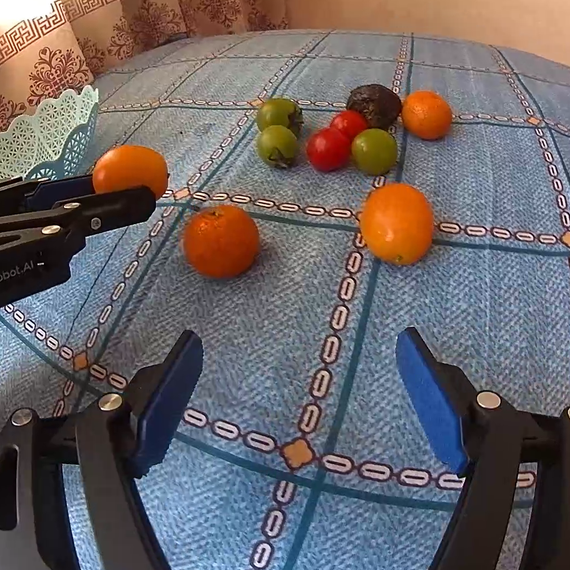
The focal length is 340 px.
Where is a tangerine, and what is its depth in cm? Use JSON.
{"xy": [427, 114], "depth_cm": 20.8}
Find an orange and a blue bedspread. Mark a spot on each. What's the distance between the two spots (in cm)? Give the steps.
Orange: at (397, 222), depth ≈ 14.7 cm
Blue bedspread: at (566, 281), depth ≈ 13.4 cm
Difference in the image plane ≈ 10.0 cm
Depth difference = 14.7 - 13.4 = 1.3 cm
Distance = sqrt(difference in the image plane^2 + depth difference^2) = sqrt(10.0^2 + 1.3^2) = 10.1 cm
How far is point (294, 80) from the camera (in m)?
0.310
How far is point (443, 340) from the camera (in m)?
0.135
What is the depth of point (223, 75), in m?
0.342
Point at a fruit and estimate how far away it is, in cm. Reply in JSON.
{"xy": [126, 166], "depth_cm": 15.0}
